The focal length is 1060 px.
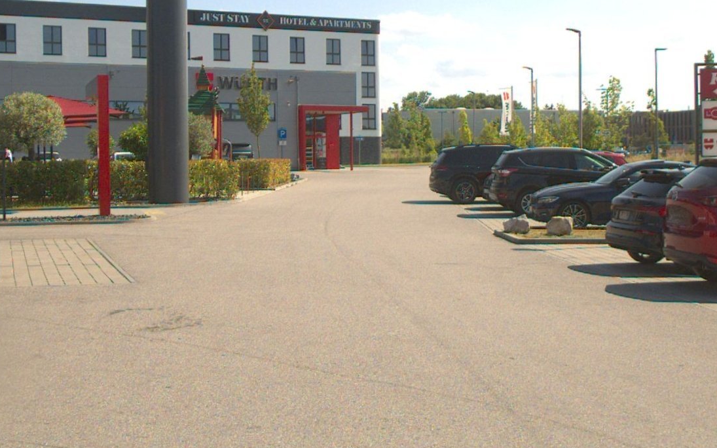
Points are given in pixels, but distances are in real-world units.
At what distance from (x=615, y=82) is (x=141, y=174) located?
33572 millimetres

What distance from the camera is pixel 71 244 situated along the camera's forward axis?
19.1 m

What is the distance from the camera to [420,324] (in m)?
10.1

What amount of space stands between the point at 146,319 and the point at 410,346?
283cm

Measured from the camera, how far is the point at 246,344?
8942 mm

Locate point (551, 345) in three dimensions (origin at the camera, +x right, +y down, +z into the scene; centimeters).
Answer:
(162, 97, 907)

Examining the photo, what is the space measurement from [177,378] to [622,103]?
176 ft

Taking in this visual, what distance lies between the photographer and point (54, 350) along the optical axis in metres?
8.56

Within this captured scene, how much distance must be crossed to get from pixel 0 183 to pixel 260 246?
925cm

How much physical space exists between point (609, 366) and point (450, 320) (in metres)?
2.43

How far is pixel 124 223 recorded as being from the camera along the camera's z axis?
24.1 meters

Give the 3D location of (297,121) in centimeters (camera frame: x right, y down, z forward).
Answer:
(-426, -685, 7375)

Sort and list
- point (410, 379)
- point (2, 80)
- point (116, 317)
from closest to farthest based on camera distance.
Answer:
point (410, 379), point (116, 317), point (2, 80)

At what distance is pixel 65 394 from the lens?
23.2ft

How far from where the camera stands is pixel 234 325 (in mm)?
10000

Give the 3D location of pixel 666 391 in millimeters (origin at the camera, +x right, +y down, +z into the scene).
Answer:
(2098, 1083, 7388)

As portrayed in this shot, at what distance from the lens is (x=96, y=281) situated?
13.6m

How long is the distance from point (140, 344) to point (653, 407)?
432cm

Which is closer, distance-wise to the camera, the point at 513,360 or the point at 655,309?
the point at 513,360

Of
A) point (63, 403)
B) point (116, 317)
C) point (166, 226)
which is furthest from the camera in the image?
point (166, 226)

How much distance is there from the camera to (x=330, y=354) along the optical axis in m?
8.53

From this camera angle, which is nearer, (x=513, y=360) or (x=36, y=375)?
(x=36, y=375)

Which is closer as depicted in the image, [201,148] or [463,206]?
[463,206]
